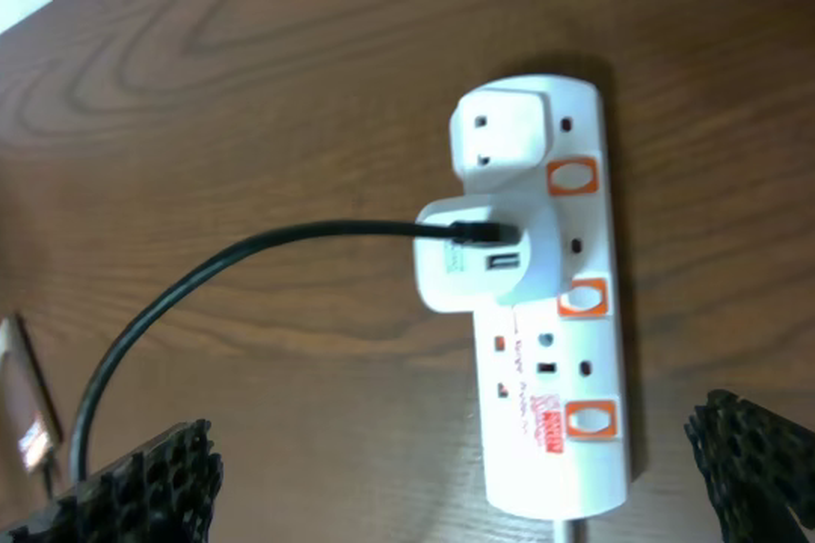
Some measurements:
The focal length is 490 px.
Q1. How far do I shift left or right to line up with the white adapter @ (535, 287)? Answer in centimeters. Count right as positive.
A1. +3.9

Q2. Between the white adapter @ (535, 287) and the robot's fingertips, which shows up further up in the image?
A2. the white adapter @ (535, 287)

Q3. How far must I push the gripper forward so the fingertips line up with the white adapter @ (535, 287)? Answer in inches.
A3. 4.0

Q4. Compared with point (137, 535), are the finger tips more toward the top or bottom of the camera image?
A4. top

